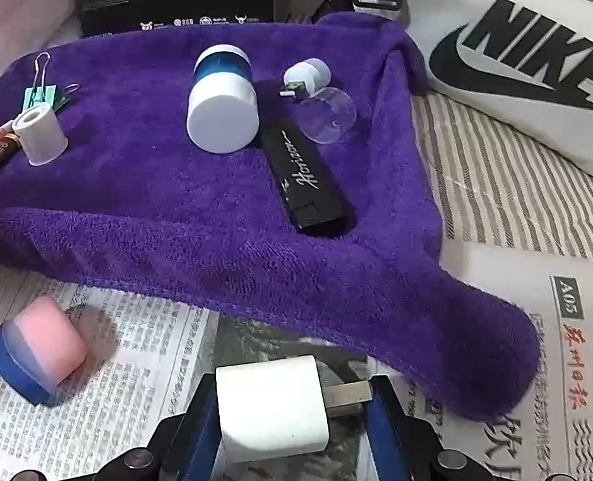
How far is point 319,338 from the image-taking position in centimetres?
13.3

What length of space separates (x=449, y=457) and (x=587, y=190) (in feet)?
0.71

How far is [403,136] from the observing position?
0.16m

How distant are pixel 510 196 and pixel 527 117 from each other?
68 millimetres

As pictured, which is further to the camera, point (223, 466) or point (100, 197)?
point (100, 197)

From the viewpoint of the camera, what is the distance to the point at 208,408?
0.310ft

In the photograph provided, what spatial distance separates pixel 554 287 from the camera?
0.14 metres

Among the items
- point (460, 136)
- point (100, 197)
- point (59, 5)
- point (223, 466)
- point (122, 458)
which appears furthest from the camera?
point (59, 5)

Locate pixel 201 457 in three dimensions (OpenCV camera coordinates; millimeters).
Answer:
(-23, 50, 79)

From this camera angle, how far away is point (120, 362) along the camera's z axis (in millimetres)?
127

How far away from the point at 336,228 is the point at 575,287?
0.11m

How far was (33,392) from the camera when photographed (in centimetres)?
10.7

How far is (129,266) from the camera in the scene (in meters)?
0.13

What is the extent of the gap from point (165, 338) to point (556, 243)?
0.614 ft

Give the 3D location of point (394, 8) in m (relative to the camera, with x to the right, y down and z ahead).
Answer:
(0.063, -0.154, 0.215)

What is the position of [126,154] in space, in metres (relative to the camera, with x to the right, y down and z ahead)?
(-0.095, -0.051, 0.202)

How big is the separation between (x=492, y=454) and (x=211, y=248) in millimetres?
114

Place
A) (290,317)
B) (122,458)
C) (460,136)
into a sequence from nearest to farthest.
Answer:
1. (122,458)
2. (290,317)
3. (460,136)

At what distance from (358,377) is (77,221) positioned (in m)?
0.11

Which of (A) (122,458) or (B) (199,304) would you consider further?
(B) (199,304)

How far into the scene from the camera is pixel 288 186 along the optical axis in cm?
16.3

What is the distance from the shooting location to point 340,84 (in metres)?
0.24

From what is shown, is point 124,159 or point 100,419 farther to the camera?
point 124,159
